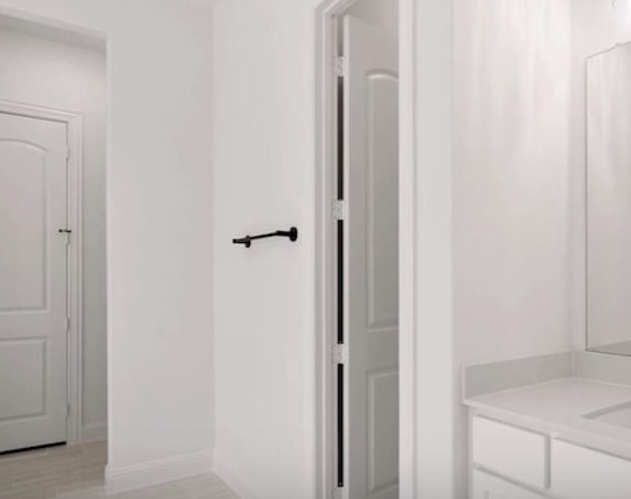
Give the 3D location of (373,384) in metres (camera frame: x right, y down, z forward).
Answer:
(0.24, 0.57, 2.36)

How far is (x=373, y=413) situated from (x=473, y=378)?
893 millimetres

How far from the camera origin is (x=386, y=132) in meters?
2.41

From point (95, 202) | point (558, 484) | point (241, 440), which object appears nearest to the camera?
point (558, 484)

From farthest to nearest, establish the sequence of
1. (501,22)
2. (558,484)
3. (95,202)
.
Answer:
(95,202) > (501,22) > (558,484)

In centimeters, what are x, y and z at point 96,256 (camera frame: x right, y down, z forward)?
(-146, 4, 371)

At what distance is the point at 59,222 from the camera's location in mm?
3558

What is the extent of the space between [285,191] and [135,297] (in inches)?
43.6

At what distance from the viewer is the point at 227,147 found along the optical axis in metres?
2.96

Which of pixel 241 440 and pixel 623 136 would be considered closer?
pixel 623 136

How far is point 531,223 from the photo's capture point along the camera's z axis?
1710 mm

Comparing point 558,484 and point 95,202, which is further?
point 95,202

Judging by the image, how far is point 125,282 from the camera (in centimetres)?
291

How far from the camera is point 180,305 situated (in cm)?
307

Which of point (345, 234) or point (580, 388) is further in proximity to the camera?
point (345, 234)

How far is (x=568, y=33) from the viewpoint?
1.83 meters

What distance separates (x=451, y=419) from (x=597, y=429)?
0.39m

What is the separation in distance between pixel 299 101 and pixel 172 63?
1.12 meters

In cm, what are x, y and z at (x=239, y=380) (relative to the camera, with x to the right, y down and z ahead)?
(-38, 66, 285)

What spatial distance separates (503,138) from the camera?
163 centimetres

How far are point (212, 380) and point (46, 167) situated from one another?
173 centimetres

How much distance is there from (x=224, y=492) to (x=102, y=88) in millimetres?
2662

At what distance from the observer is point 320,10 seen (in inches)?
85.0
